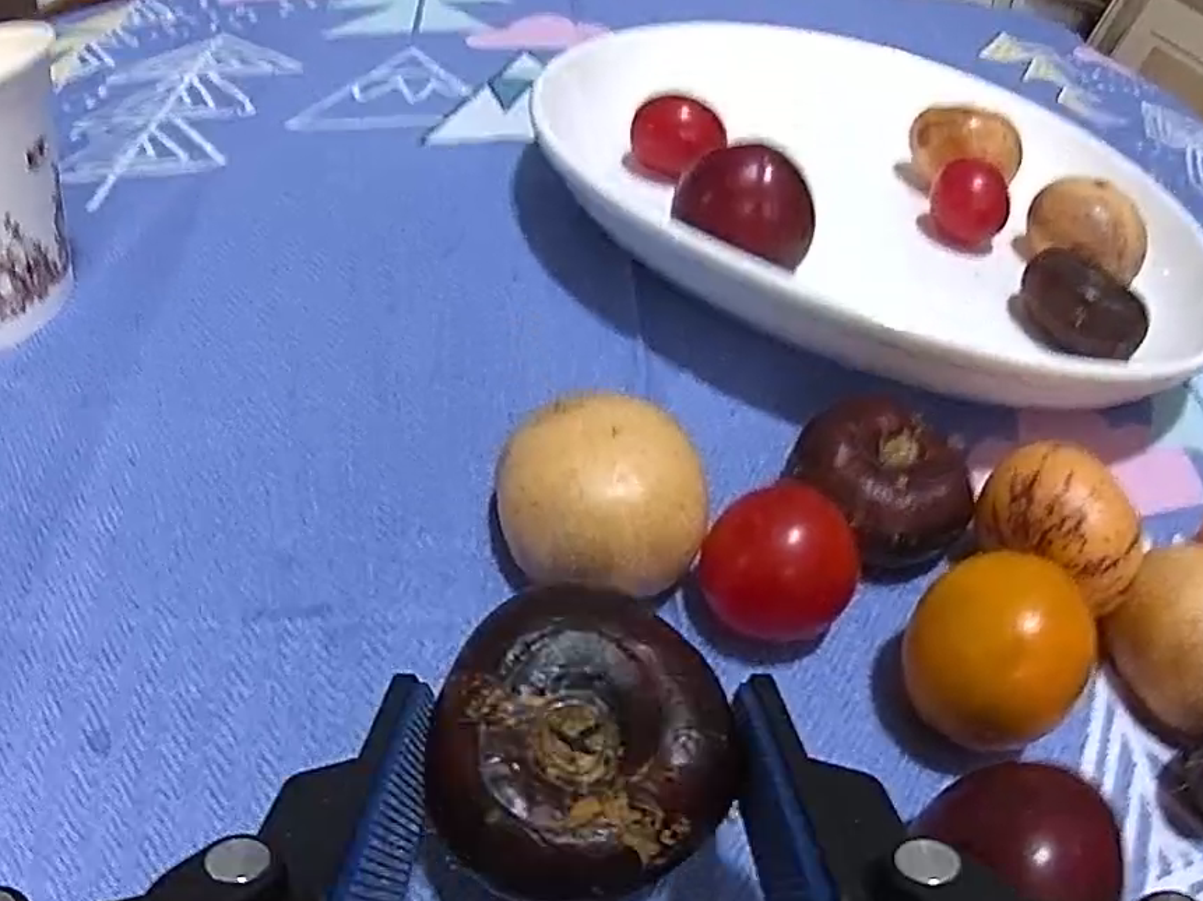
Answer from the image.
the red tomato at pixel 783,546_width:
3 cm.
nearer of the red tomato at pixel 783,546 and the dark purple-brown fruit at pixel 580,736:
The dark purple-brown fruit.
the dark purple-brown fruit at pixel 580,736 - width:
4 cm.
